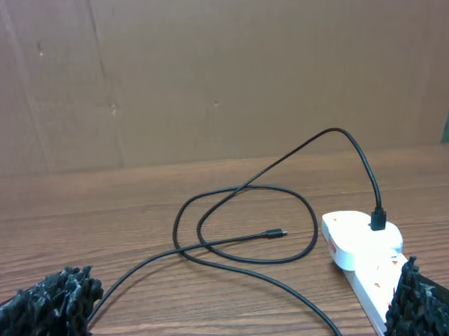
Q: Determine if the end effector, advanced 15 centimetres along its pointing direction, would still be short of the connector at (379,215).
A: yes
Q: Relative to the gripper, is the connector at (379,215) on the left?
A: no
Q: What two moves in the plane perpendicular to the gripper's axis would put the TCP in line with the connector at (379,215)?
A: right: 13.1 centimetres, down: 9.6 centimetres
